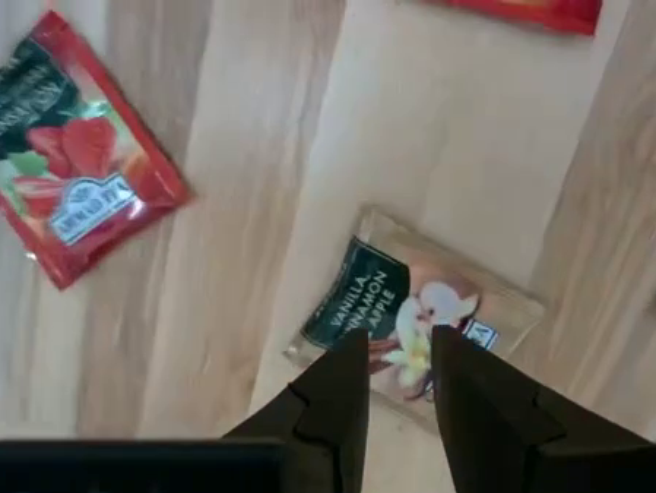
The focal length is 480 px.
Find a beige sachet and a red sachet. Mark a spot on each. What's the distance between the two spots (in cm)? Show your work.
Beige sachet: pixel (379, 293), depth ≈ 17.5 cm
Red sachet: pixel (50, 147), depth ≈ 16.6 cm
Offset in the image plane ≈ 12.8 cm
Depth offset = 17.5 − 16.6 = 0.9 cm
Total distance = √(offset in the image plane² + depth offset²) = √(12.8² + 0.9²) = 12.8 cm
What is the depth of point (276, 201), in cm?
17.1
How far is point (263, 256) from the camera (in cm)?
17.6
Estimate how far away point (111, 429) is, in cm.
20.0
